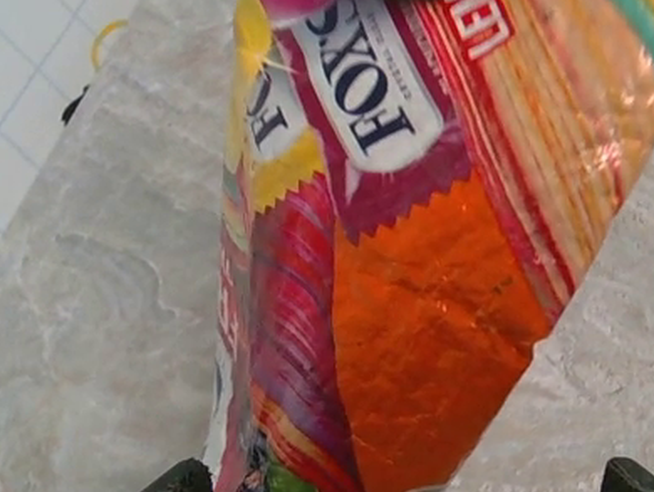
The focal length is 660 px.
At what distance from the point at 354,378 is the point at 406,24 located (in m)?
0.040

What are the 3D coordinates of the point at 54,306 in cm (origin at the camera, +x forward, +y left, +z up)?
(50.8, 20.1, -4.5)

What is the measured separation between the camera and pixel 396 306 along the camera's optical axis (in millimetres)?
70

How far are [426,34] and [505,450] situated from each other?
0.884ft

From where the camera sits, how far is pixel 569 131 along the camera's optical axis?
6.6 centimetres

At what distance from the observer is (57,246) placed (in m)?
0.545

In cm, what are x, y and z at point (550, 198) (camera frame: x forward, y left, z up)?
(6.6, -2.3, 0.5)

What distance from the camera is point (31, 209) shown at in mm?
589

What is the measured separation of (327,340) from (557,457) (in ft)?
0.840

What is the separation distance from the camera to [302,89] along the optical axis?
3.23 inches

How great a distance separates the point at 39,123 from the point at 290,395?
0.641 m

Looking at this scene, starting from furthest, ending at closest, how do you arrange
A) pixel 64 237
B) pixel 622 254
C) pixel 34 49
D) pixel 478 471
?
1. pixel 34 49
2. pixel 64 237
3. pixel 622 254
4. pixel 478 471

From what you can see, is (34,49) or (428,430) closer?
(428,430)

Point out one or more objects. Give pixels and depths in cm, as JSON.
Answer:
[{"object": "fruit-candy packet", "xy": [431, 284], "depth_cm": 6.8}, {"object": "red-yellow packet", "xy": [413, 252], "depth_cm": 6.9}]

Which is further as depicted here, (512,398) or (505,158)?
(512,398)

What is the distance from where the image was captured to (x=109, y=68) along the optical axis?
0.656 metres

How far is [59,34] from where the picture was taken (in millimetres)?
660

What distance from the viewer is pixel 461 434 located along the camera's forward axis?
2.81 inches
